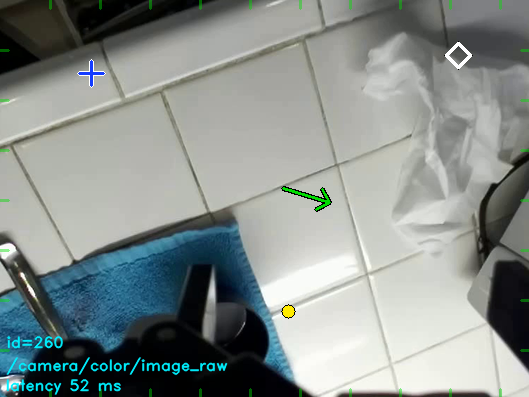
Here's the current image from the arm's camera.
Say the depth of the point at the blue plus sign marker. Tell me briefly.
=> I'd say 351 mm.
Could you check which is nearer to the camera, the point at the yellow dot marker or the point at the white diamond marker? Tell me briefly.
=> Should be the point at the white diamond marker.
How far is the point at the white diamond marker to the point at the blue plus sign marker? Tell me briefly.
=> 267 mm
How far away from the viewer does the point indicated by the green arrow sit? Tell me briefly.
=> Depth: 430 mm.
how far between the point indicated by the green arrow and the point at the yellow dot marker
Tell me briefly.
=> About 107 mm apart.
